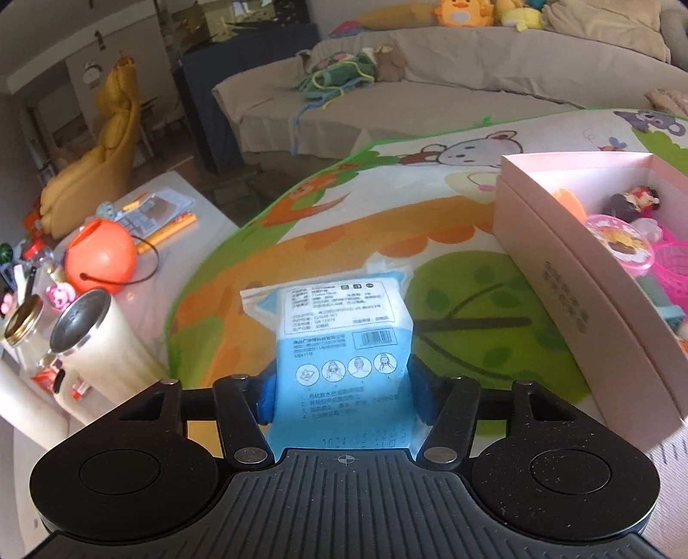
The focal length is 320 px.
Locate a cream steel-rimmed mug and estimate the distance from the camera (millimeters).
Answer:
(99, 344), 224 millimeters

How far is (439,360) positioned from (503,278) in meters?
0.081

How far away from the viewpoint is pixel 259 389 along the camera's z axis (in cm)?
10.3

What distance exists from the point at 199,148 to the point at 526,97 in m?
1.966

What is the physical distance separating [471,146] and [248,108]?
4.659ft

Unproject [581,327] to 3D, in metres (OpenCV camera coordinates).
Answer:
(0.126, 0.023, 0.137)

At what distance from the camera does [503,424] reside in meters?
0.131

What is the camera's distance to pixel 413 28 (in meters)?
1.115

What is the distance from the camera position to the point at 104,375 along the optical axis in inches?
9.27

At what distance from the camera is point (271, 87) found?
1586mm

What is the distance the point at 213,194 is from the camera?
4.349 feet

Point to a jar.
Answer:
(21, 323)

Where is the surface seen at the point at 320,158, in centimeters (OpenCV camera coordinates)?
(-9.0, -46.2, 113.0)

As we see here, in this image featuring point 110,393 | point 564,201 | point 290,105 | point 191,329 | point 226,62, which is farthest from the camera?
point 226,62

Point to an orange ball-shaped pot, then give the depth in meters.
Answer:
(100, 257), 0.432 meters

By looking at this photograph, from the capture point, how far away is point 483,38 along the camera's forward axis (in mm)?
901

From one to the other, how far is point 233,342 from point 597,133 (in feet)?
2.280

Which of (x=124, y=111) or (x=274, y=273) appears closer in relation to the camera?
(x=274, y=273)

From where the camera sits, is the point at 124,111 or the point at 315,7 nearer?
the point at 124,111

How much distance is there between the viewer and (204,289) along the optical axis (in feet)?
1.223
